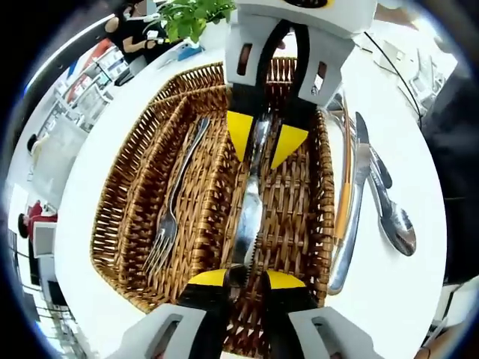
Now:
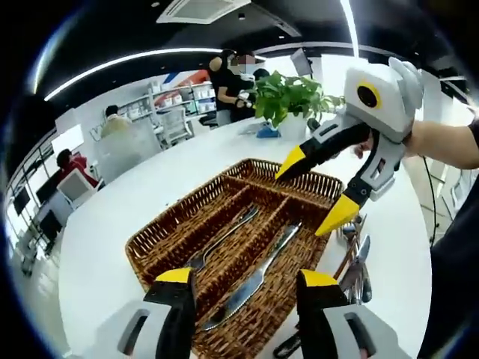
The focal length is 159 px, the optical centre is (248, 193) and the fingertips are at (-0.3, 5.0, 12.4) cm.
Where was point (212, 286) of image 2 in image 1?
[204, 250]
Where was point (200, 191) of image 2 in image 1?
[131, 137]
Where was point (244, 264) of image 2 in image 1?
[226, 192]
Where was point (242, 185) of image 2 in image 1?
[177, 101]
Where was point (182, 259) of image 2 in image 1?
[150, 232]
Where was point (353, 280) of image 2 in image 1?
[368, 167]
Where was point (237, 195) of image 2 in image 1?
[176, 113]
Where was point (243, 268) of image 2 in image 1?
[228, 199]
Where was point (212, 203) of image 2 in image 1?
[152, 142]
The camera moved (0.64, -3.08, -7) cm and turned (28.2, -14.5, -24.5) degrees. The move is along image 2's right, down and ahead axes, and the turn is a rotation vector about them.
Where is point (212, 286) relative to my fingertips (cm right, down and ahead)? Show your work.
Same point in image 1: (204, 250)
Lens distortion: too large to triangulate
Depth by eye ~ 15.3 cm
Right of the camera ~ -4.0 cm
Down from the camera ~ 10.6 cm
From the fingertips = (right, down, depth) - fingertips = (-4.0, 10.6, 15.3) - (-0.3, 5.0, 12.4) = (-3.7, 5.6, 2.9) cm
Between the fingers? no
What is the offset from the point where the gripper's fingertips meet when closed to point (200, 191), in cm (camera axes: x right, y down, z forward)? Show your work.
Same point in image 1: (131, 137)
Lens distortion: too large to triangulate
Depth by eye ~ 31.5 cm
Right of the camera ~ -9.9 cm
Down from the camera ~ -0.3 cm
From the fingertips = (right, down, depth) - fingertips = (-9.9, -0.3, 31.5) - (-0.3, 5.0, 12.4) = (-9.6, -5.3, 19.1) cm
Between the fingers? no
